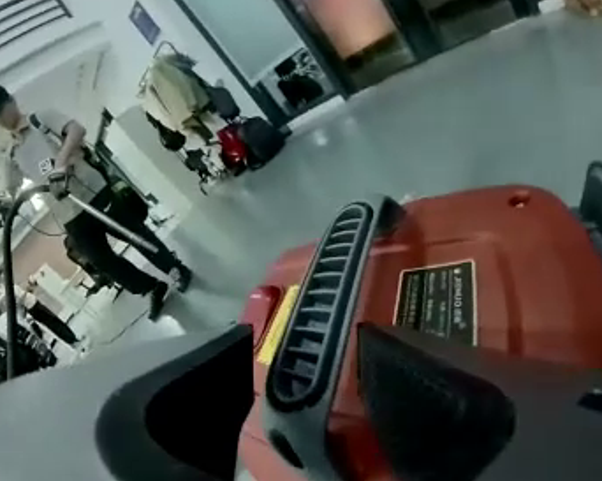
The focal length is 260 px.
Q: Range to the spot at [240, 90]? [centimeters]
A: Roughly 255.7 centimeters.
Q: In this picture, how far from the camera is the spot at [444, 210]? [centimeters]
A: Roughly 15.0 centimeters.
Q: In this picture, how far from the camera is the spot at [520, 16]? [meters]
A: Roughly 1.117 meters.
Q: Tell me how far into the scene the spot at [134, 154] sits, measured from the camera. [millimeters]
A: Roughly 3311 millimeters.
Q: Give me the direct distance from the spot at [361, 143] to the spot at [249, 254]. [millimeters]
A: Roughly 856 millimeters.
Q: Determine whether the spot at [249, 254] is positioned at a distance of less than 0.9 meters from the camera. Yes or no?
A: No.
